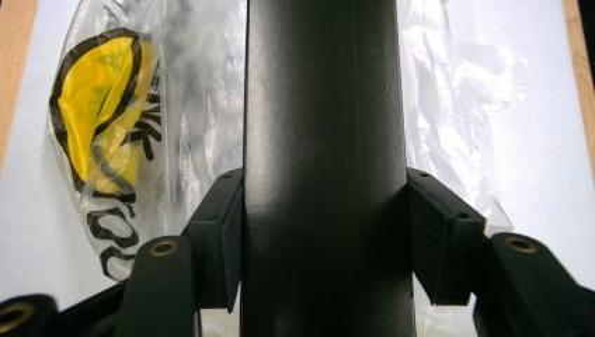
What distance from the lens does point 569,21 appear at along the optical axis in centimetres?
34.8

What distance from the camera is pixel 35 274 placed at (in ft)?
0.614

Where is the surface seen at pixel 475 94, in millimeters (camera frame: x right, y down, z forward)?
(140, -58, 238)

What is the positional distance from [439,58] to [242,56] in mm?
158

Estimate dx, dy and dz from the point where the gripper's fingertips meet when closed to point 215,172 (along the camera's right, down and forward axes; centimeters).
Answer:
(-6.6, -0.4, 10.3)

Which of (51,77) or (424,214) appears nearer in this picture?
(424,214)

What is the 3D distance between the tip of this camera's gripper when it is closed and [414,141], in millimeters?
141

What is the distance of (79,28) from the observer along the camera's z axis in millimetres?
190

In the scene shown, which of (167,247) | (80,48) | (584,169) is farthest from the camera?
(584,169)

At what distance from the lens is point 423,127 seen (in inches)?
9.04

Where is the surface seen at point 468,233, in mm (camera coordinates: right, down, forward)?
(37, 14, 66)

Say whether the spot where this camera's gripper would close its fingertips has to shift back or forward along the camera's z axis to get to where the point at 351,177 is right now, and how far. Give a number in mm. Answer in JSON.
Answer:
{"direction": "back", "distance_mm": 28}

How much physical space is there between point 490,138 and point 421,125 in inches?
4.34

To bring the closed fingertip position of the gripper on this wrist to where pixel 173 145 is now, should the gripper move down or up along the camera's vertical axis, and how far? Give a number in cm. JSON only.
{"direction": "up", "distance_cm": 2.1}

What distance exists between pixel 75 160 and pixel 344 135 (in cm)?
16.3

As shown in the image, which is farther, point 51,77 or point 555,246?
point 555,246

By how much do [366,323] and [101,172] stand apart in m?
0.167

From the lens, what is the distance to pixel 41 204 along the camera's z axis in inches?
7.65

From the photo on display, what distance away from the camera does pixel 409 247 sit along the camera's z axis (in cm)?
8.3

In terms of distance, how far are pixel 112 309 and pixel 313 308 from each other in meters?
0.045

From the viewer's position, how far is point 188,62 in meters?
0.209

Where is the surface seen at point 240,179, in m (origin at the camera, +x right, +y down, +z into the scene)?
(-0.016, 0.003, 0.088)

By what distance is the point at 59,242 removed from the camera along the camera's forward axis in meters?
0.193

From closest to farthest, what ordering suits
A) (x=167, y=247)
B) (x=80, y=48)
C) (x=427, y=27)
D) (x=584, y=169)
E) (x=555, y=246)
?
(x=167, y=247) < (x=80, y=48) < (x=427, y=27) < (x=555, y=246) < (x=584, y=169)

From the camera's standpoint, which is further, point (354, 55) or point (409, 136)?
point (409, 136)

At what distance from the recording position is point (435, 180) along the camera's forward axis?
88 millimetres

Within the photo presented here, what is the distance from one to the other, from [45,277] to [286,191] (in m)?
0.195
